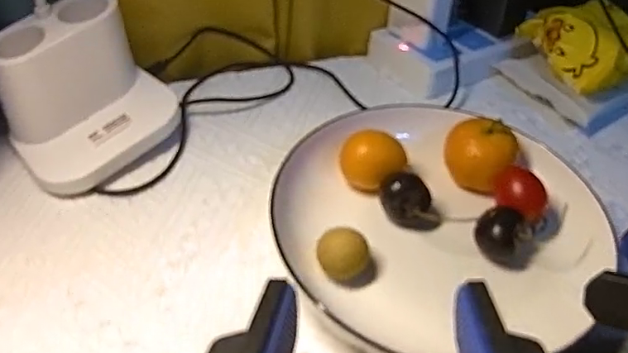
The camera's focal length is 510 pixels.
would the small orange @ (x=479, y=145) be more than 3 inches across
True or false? False
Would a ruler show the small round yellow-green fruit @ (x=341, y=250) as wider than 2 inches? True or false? False
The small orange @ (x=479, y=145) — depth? Roughly 10.8 inches.
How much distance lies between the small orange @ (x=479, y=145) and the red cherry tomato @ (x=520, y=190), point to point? About 1.4 inches apart.
